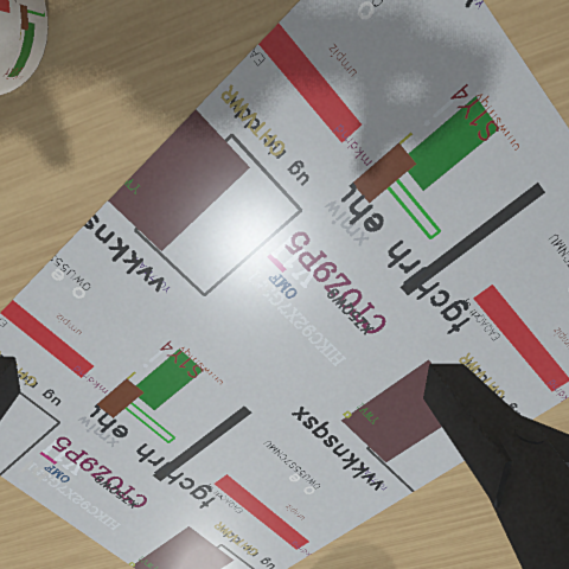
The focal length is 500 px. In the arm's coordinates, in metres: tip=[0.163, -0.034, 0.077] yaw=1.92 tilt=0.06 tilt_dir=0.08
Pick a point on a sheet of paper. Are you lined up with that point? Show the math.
Sheet of paper: pixel (317, 293)
Going straight down, the gripper lands at: (227, 246)
Gap right in the image ≈ 0.039 m
Gap up in the image ≈ -0.021 m
Image right, in the arm's axes = (cos(yaw), sin(yaw)) = (cos(1.92), sin(1.92)) = (-0.342, 0.940)
Image up, in the arm's axes = (-sin(yaw), cos(yaw)) = (-0.940, -0.342)
Move = gap right × image right + gap up × image up = 0.039 × (-0.342, 0.940) + (-0.021) × (-0.940, -0.342) = (0.006, 0.044) m
Goal = tip + move = (0.163, -0.034) + (0.006, 0.044) = (0.169, 0.010) m
Distance to move = √(0.006² + 0.044²) = 0.044 m
Lined up (within 0.02 m)? 0.044 ≥ 0.02, so no
